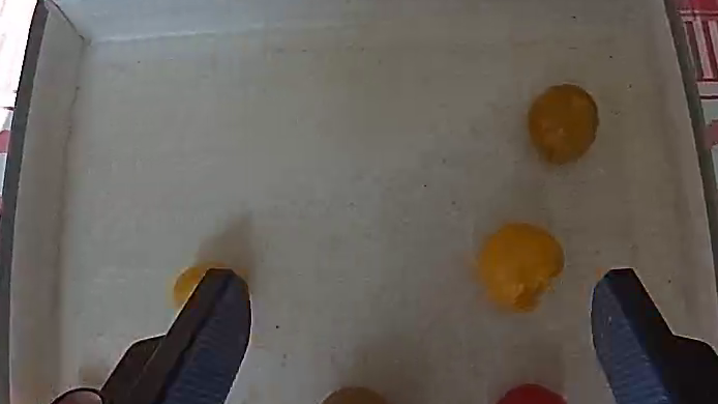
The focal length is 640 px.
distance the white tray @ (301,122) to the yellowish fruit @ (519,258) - 83 mm
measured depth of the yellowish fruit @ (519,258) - 170 mm
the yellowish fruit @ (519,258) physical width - 21 mm
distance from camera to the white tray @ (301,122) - 205 mm
